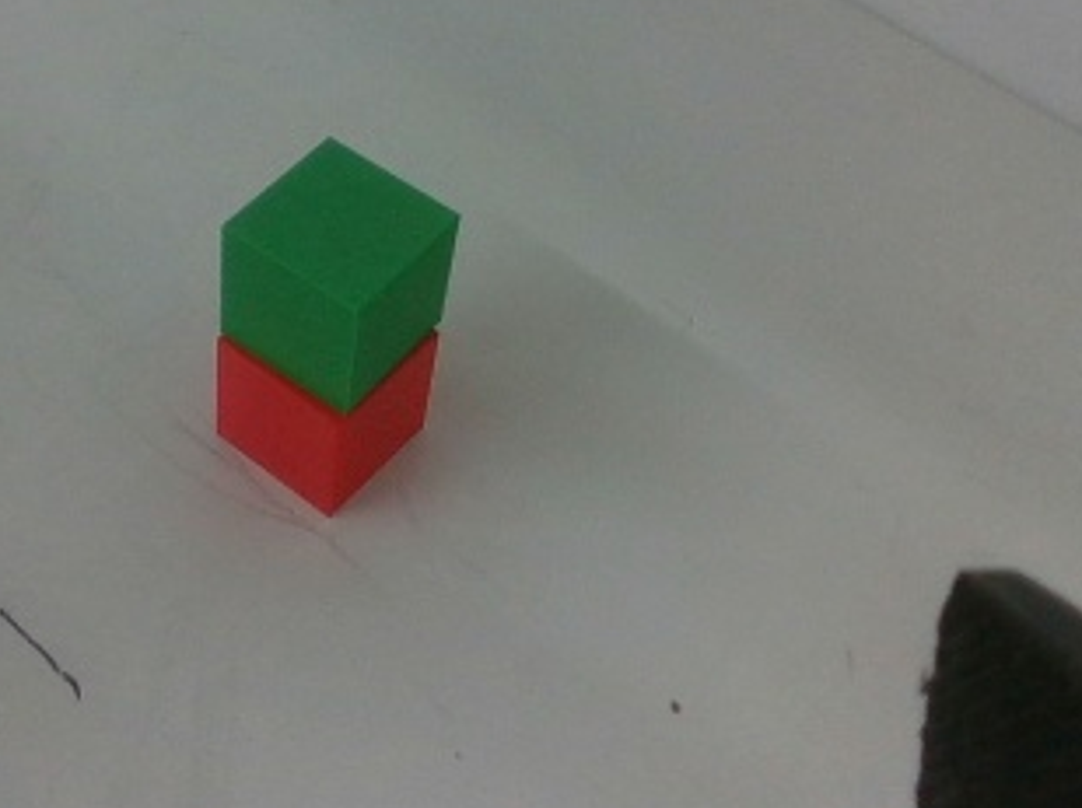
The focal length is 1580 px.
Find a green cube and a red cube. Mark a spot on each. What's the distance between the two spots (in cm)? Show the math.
Green cube: at (344, 260), depth ~ 44.6 cm
Red cube: at (323, 424), depth ~ 48.1 cm
Offset in the image plane ~ 5.1 cm
Depth offset = 48.1 - 44.6 = 3.5 cm
Distance = sqrt(offset in the image plane**2 + depth offset**2) = sqrt(5.1**2 + 3.5**2) = 6.2 cm
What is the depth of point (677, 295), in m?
0.586
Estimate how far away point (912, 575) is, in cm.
51.1
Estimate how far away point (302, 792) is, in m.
0.442
